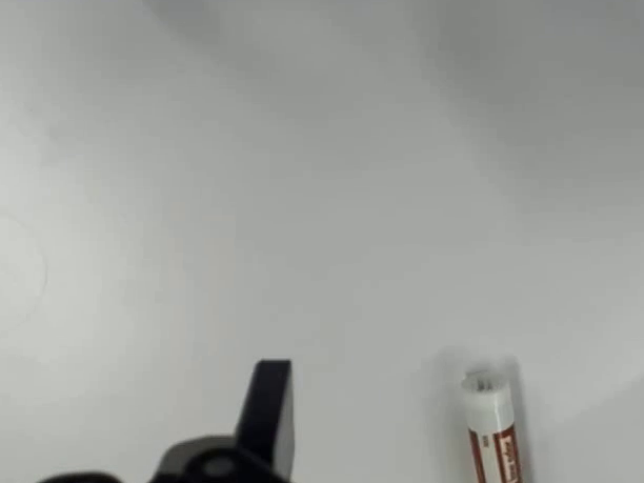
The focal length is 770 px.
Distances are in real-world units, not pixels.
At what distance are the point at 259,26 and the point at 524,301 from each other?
0.453 feet

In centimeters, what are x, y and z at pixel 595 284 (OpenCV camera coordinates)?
(10.3, 1.6, 28.7)

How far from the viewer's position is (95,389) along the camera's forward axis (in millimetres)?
298

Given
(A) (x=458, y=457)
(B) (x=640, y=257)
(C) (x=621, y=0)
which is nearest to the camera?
(C) (x=621, y=0)

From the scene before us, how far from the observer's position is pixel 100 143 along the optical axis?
0.269 meters

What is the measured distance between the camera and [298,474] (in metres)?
0.312

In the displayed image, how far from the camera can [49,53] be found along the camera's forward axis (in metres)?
0.259

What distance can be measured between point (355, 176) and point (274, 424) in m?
0.155

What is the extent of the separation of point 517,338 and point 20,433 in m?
0.197

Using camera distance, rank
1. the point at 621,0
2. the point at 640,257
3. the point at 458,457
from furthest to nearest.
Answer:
the point at 458,457 > the point at 640,257 > the point at 621,0

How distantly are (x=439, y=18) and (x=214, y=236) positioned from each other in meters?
0.108

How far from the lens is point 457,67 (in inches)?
10.30

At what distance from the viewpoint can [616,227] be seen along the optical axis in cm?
28.0

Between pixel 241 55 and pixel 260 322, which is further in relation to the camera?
pixel 260 322

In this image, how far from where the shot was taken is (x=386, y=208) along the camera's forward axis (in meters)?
0.277

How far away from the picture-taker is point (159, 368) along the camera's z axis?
296 millimetres

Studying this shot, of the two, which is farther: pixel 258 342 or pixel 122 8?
pixel 258 342

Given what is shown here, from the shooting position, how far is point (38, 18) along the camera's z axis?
25.6 cm

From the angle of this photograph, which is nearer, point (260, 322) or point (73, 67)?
point (73, 67)

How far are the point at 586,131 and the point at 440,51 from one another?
5.9 centimetres

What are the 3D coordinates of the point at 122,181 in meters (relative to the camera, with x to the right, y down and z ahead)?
(-0.069, -0.021, 0.273)

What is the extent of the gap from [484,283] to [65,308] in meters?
0.155

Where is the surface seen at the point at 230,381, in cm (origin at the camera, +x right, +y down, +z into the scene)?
(-3.5, 5.4, 29.8)
